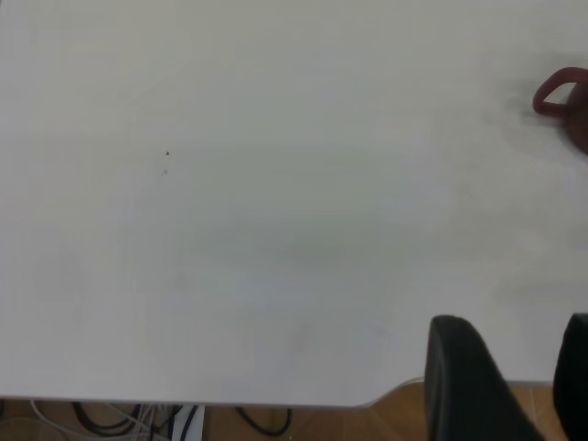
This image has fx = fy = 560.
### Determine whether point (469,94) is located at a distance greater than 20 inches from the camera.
Yes.

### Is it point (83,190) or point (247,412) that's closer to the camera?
Point (83,190).

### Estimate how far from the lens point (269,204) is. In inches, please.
21.5 inches.

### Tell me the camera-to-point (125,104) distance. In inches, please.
23.7 inches.

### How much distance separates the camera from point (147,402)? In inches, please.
18.3 inches.

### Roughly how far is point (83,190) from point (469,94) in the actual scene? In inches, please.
16.1 inches.

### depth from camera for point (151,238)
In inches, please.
20.9 inches.

